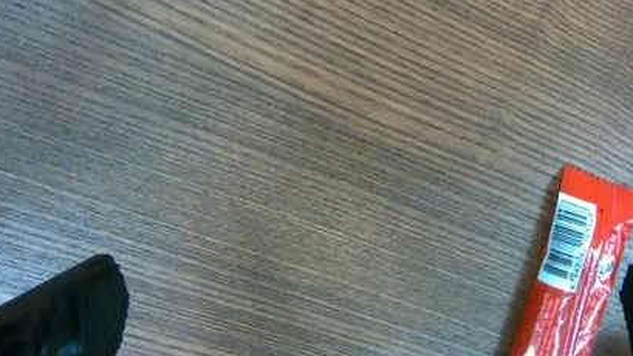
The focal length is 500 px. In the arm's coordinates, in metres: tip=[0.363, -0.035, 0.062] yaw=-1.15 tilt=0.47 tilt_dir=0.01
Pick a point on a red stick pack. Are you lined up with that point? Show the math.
Red stick pack: pixel (598, 211)
Spot straight below the gripper: (331, 199)
Gap right in the image ≈ 0.097 m
Gap up in the image ≈ -0.007 m
Image right, in the arm's axes = (cos(yaw), sin(yaw)) = (cos(-1.15), sin(-1.15)) = (0.408, -0.913)
Image up, in the arm's axes = (-sin(yaw), cos(yaw)) = (0.913, 0.408)
Move = gap right · image right + gap up · image up = 0.097 · (0.408, -0.913) + (-0.007) · (0.913, 0.408) = (0.033, -0.091) m
Goal = tip + move = (0.363, -0.035) + (0.033, -0.091) = (0.396, -0.126) m
Length of the move = √(0.033² + (-0.091)²) = 0.097 m
Lined up (within 0.02 m)? 0.097 ≥ 0.02, so no
